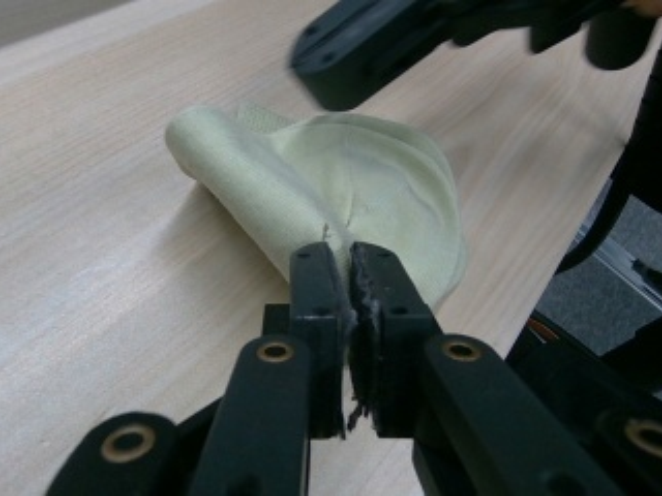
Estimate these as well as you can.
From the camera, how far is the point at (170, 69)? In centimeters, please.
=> Close to 17.5 centimeters.
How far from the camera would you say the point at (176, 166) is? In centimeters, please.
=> It's roughly 15.6 centimeters from the lens.
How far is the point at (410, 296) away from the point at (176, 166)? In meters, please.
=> Just about 0.111 meters.
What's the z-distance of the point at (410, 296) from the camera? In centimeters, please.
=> About 7.6 centimeters.
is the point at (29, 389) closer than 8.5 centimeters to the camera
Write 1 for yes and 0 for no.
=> 0
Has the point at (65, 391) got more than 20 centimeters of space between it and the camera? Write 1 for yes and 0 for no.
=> 0
